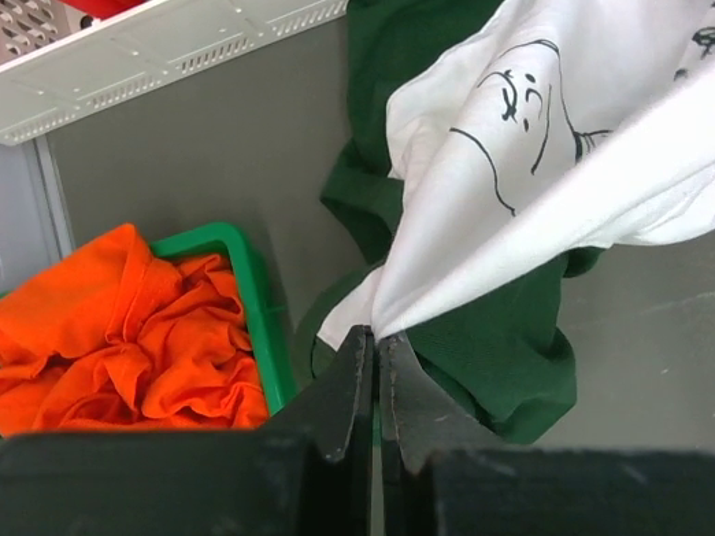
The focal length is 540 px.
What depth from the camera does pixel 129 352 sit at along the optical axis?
1.089 feet

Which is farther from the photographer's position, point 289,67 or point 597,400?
point 289,67

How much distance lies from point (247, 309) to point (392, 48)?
205mm

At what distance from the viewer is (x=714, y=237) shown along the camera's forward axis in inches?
13.10

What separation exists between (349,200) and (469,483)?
0.350 metres

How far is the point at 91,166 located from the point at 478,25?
322 millimetres

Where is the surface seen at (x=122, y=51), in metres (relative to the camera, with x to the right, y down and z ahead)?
(-0.160, -0.148, 0.368)

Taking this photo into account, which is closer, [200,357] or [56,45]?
[200,357]

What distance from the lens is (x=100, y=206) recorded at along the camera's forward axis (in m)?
0.439

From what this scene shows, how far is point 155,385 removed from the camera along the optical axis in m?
0.323

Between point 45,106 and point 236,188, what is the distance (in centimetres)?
15.9

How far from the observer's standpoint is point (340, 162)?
0.385 m

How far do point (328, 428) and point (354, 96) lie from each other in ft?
1.085

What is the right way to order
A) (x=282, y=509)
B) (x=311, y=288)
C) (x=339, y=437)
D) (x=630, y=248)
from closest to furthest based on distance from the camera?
1. (x=282, y=509)
2. (x=339, y=437)
3. (x=630, y=248)
4. (x=311, y=288)

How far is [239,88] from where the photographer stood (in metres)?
0.411

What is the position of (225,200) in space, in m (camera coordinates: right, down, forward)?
(-0.101, -0.051, 0.412)

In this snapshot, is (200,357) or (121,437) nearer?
(121,437)

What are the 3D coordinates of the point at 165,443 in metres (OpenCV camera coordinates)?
(-0.012, 0.011, 0.035)

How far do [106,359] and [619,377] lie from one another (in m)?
0.328

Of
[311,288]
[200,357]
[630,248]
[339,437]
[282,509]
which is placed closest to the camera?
[282,509]

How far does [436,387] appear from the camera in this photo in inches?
3.84

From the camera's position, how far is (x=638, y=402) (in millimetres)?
343

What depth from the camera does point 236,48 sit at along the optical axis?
400 millimetres
